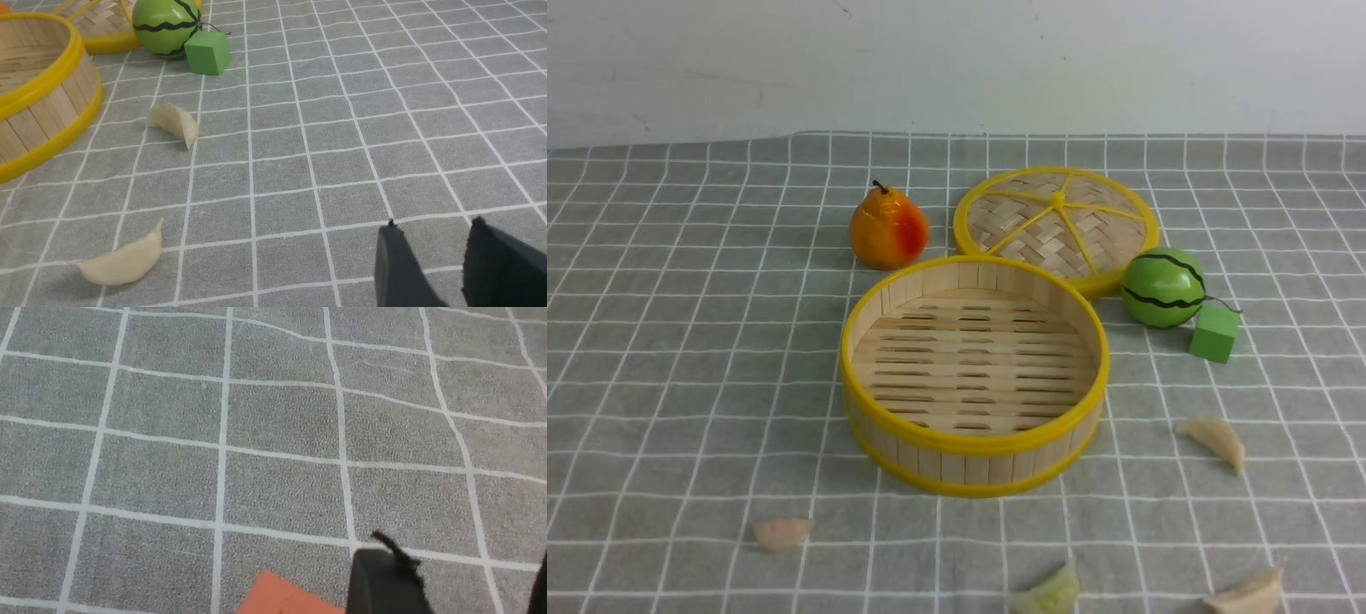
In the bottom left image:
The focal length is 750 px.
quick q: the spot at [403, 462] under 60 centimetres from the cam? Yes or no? Yes
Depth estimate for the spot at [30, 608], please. Around 23.3 centimetres.
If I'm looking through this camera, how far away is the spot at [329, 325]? Depth: 37.4 centimetres.
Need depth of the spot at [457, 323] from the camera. Depth: 39.8 centimetres.
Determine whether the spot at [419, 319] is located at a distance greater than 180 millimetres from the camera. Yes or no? Yes
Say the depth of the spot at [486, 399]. Estimated at 35.8 centimetres.
